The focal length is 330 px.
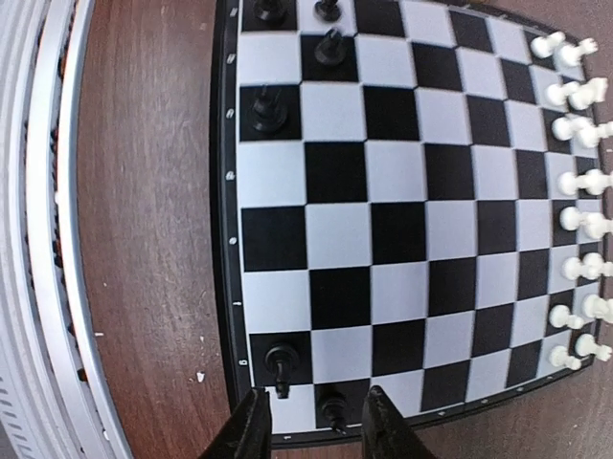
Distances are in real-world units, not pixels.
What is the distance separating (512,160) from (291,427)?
20.3 cm

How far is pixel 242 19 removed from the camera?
15.1 cm

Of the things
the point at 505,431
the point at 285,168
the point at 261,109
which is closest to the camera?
the point at 261,109

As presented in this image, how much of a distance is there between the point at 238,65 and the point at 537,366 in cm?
26.9

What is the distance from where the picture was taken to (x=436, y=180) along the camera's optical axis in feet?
0.54

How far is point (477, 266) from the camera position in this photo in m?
0.17

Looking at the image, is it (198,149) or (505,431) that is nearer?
(198,149)

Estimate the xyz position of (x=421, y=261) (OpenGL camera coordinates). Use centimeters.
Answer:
(5.8, -1.8, -16.3)

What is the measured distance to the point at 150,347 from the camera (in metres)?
0.17

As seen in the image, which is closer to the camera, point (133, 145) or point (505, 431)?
point (133, 145)

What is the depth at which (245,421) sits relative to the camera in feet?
0.23

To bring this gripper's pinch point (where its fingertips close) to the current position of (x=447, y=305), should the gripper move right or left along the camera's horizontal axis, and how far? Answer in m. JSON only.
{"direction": "right", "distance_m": 0.074}

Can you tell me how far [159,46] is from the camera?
0.16 meters

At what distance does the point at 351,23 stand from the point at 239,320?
0.562ft

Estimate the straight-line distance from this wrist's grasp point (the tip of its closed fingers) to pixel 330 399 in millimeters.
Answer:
78

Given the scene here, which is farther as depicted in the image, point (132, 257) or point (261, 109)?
point (132, 257)

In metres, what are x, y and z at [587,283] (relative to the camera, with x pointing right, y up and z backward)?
(0.204, -0.042, -0.178)

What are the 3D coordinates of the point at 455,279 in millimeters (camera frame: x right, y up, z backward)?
(79, -29, -166)

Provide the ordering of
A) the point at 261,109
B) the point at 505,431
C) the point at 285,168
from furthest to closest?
the point at 505,431 → the point at 285,168 → the point at 261,109

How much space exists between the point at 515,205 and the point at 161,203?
20.5 centimetres

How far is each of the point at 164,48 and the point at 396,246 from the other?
0.18m

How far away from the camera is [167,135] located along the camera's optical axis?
0.17 meters

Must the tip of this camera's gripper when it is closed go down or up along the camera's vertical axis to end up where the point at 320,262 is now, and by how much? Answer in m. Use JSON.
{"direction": "up", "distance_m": 0.037}

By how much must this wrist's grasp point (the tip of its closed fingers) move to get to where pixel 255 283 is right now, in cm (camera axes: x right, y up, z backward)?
(-2.9, 2.7, -6.3)

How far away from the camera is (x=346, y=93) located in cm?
15.7

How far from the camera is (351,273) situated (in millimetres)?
159

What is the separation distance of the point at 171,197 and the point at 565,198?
249 mm
